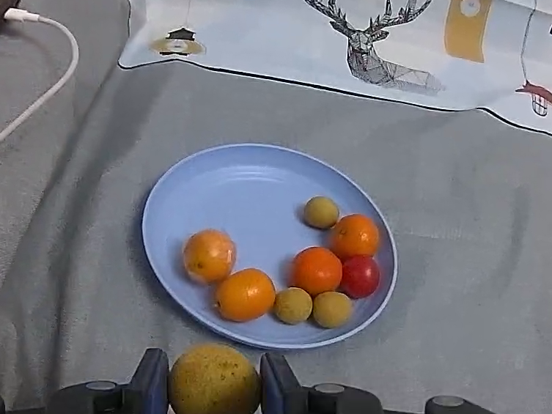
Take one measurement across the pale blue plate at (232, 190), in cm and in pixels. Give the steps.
Real span ~ 19.7 cm
Edge pixels: (144, 207), (394, 288)
Apparent span = sqrt((394 - 144)**2 + (288 - 207)**2) = 263 px
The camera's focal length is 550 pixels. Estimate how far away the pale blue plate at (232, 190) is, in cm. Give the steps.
Depth = focal length * real span / apparent span = 550 * 19.7 / 263 = 41.2 cm
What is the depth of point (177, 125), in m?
0.502
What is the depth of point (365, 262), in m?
0.396
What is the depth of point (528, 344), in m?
0.394
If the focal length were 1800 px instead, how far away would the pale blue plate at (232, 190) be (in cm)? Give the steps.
Depth = focal length * real span / apparent span = 1800 * 19.7 / 263 = 134.8 cm
